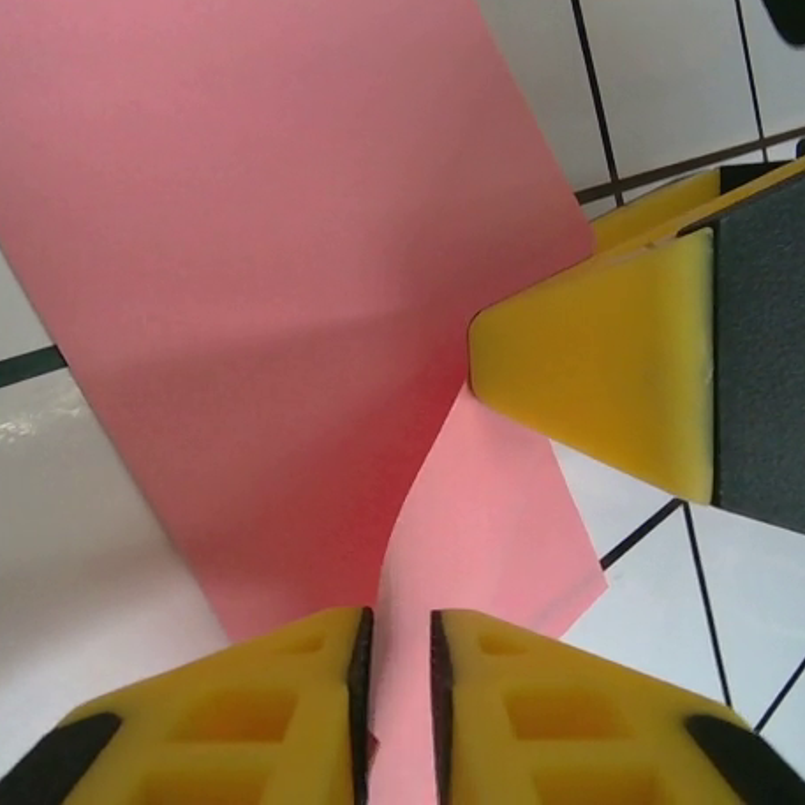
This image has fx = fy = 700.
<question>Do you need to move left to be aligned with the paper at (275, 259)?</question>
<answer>yes</answer>
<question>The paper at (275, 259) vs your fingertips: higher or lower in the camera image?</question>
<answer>higher</answer>
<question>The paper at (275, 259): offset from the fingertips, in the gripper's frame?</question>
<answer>left 25 mm / up 34 mm / forward 64 mm</answer>
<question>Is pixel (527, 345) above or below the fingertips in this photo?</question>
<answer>above</answer>
